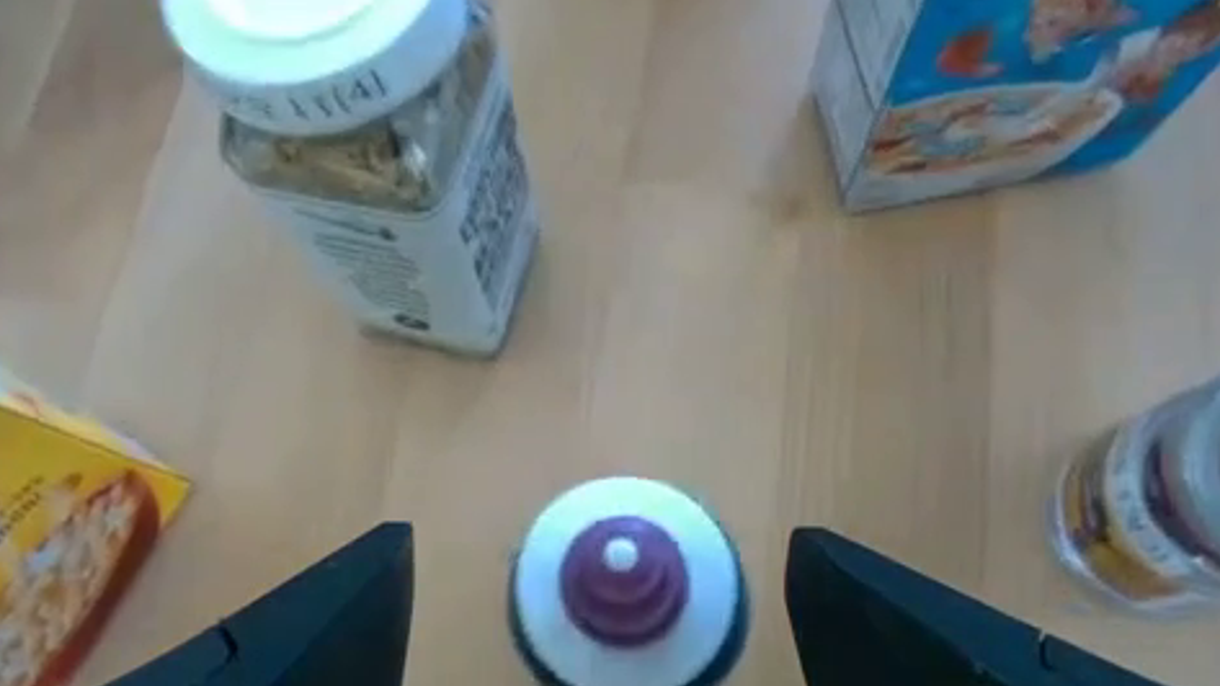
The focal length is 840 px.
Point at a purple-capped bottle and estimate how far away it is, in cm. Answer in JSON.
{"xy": [628, 599], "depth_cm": 9.3}
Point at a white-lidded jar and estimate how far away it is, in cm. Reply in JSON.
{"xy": [364, 135], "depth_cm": 13.4}
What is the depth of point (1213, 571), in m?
0.149
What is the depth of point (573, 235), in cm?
22.7
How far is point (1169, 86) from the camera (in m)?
0.182
